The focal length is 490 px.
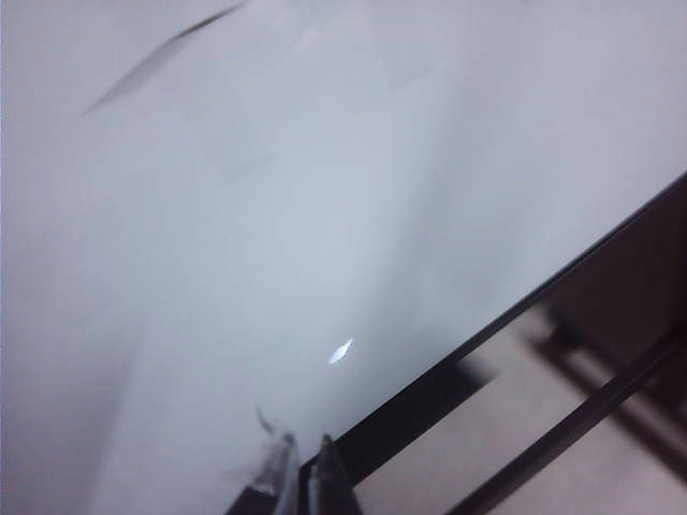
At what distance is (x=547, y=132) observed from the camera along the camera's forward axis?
11.51 inches

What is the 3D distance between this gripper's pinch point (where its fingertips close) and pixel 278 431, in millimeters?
249

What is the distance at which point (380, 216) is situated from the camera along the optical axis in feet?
0.862

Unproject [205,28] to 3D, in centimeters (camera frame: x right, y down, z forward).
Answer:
(-5.2, -8.1, 17.3)

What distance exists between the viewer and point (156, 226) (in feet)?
0.670

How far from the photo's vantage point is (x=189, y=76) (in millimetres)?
178

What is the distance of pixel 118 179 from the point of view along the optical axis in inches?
7.34

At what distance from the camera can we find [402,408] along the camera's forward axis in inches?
15.01

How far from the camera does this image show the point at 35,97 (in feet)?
0.523

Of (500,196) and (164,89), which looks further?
(500,196)

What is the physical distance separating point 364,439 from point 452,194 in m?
0.204

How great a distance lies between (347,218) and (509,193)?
0.382 feet

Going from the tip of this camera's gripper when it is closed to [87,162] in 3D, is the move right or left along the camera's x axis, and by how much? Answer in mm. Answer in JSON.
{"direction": "left", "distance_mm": 87}

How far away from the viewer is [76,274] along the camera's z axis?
200 millimetres

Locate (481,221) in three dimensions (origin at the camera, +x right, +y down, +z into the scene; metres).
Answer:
(0.081, -0.024, 0.308)

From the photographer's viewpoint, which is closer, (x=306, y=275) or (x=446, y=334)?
(x=306, y=275)

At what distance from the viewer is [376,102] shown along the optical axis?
22.3 centimetres

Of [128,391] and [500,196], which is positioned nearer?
[128,391]

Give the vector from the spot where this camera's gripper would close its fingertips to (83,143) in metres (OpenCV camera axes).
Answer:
(-0.086, -0.079, 0.079)

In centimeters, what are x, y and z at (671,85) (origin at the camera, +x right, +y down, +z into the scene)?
(21.4, -11.7, 32.8)

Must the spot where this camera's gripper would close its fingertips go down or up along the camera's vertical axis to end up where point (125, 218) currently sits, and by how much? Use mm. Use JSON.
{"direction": "up", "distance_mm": 54}

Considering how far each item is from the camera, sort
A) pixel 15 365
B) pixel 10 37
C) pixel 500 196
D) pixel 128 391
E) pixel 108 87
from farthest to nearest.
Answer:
pixel 500 196, pixel 128 391, pixel 15 365, pixel 108 87, pixel 10 37

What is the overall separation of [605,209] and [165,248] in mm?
319

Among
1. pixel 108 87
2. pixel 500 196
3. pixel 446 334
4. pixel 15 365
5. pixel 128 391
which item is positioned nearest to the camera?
pixel 108 87

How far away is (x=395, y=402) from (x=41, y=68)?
314mm

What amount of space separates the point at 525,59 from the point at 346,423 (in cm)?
26.7
